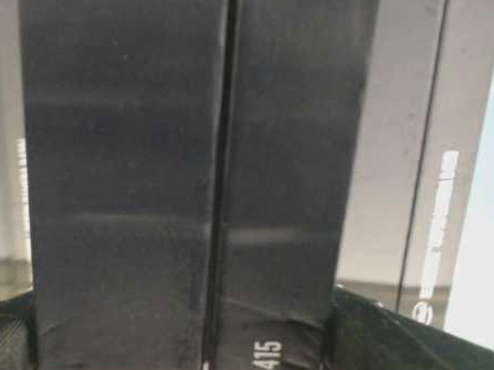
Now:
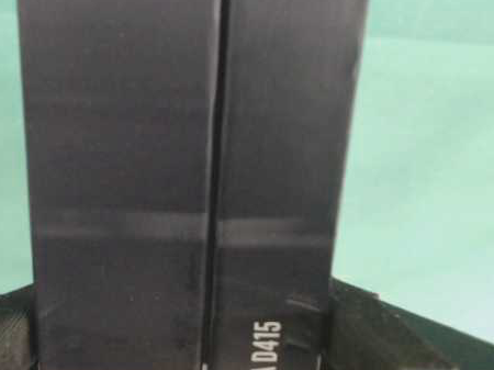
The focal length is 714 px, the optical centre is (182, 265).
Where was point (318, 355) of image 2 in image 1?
on the gripper
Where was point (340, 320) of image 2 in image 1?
on the gripper
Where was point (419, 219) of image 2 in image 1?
out of view
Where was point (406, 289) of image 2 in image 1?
out of view
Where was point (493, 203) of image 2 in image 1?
out of view
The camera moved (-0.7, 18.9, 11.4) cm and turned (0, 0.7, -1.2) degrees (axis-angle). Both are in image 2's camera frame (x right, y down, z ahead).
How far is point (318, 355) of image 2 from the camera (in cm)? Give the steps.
Match in image 1: it moves with the camera, so can't triangulate
Depth ≈ 12.7 cm
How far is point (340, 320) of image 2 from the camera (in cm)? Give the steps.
Match in image 1: it moves with the camera, so can't triangulate
Depth ≈ 11.8 cm
